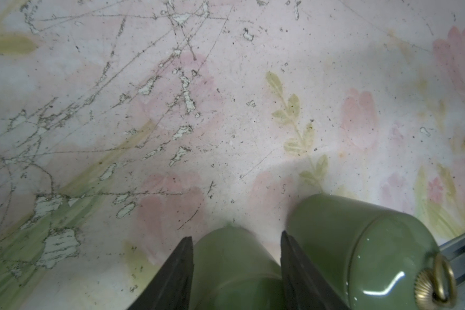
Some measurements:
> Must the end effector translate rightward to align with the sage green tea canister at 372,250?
Yes.
